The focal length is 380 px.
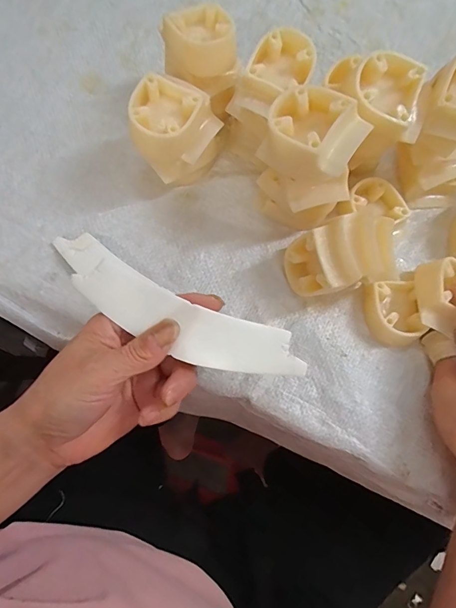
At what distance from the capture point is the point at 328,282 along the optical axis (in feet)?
0.896

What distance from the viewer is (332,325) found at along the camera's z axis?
1.013ft

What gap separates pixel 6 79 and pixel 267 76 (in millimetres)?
252

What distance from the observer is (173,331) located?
21.0 centimetres

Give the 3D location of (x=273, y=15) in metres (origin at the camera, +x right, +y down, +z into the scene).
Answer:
(0.047, -0.297, 0.392)

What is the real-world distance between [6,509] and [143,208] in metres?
0.238

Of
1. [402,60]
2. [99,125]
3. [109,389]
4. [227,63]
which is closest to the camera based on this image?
[109,389]

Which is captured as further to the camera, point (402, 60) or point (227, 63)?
point (227, 63)

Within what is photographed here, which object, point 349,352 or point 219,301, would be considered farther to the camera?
point 349,352

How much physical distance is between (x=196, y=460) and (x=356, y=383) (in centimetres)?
54.6

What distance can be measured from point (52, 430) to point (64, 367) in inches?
1.36

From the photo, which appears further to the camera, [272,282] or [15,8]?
[15,8]

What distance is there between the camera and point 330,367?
299mm

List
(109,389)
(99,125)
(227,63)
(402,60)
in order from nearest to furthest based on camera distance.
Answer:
(109,389) → (402,60) → (227,63) → (99,125)

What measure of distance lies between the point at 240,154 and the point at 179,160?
7.9 centimetres

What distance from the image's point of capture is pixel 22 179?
32.8cm

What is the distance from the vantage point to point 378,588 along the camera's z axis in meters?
0.414

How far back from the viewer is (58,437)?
214 mm

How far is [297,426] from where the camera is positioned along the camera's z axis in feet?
0.963

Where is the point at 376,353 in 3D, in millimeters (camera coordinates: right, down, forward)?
(119, 39, 306)

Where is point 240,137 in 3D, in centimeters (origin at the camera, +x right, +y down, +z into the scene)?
(1.1, -15.0, 34.4)

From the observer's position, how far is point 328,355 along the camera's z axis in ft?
0.987

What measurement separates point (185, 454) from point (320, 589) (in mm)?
402
